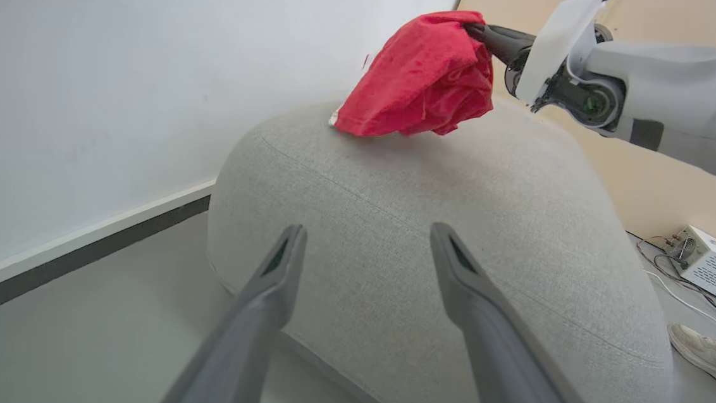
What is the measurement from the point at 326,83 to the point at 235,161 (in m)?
0.56

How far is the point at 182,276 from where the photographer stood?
54.1 centimetres

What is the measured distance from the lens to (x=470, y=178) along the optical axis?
0.37 m

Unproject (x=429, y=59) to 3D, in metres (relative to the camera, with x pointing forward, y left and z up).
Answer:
(0.299, -0.070, 0.138)

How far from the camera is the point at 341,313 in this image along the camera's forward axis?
13.14 inches

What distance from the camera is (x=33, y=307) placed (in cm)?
41.6

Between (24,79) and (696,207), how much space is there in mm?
2138

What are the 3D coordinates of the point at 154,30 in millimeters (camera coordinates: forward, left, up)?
(424, 282, 237)

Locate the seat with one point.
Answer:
(430, 220)

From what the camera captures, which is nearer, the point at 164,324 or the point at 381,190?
the point at 381,190

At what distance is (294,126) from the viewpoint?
37.9 centimetres

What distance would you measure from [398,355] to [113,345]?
39.6 cm

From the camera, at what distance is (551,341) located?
10.36 inches

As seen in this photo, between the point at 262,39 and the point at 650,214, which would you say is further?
the point at 650,214

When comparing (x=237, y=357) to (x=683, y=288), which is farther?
(x=683, y=288)

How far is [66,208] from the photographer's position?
17.16 inches

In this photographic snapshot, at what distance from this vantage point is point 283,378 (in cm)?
44.7

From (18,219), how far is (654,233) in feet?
7.11
